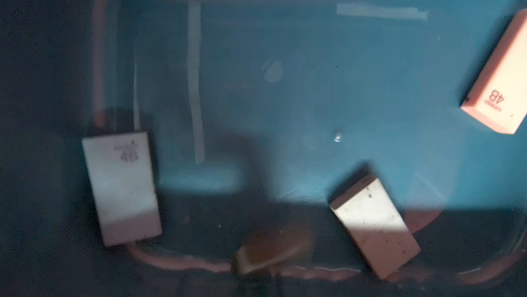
Q: Is the white eraser at column 117, row 155 narrow enough for a parallel gripper with a 0.046 m stroke? Reply YES or NO.
A: YES.
Q: For the white eraser at column 117, row 155 to end up horizontally centred in the image, which way sideways does it need to move?
A: Right.
